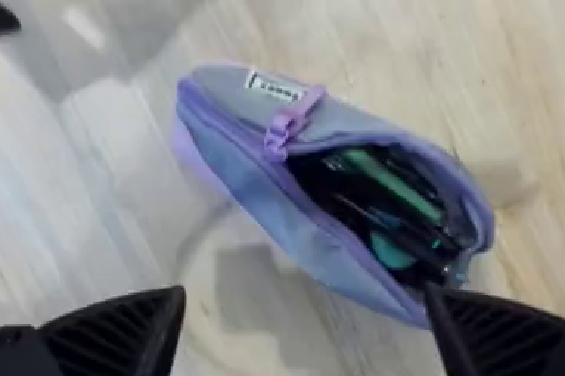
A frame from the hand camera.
**Not the length, the width: how wide is the bag at (x=266, y=133) in cm?**
9 centimetres.

**What is the longest measurement of the bag at (x=266, y=133) in cm?**
20 centimetres.

